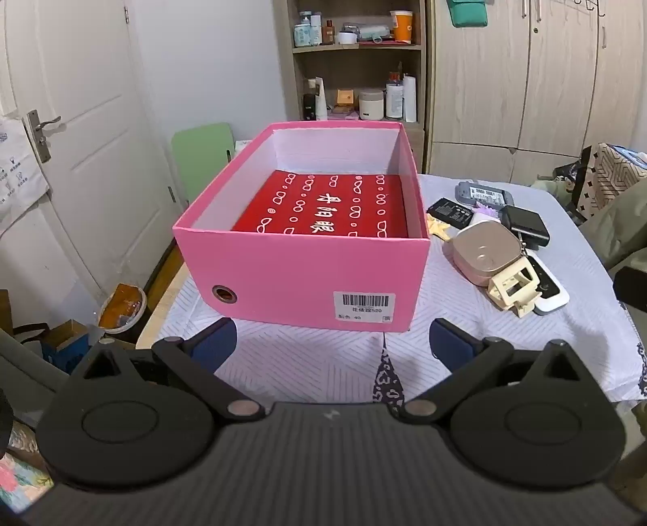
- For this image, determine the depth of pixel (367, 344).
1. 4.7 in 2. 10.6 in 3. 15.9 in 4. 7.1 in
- 2.
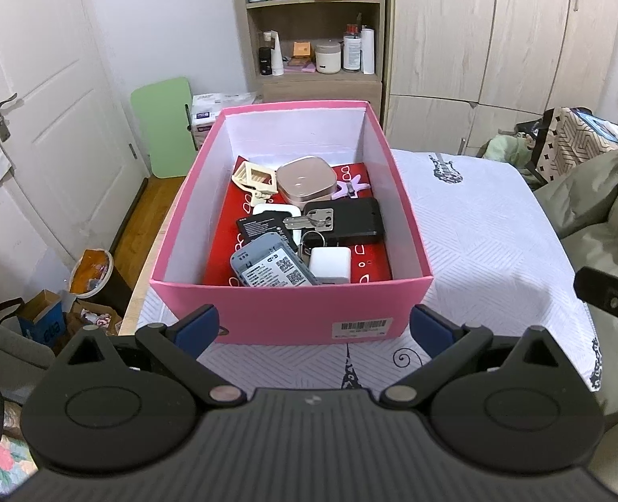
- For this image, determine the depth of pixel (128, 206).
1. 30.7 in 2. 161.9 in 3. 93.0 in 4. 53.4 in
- 4.
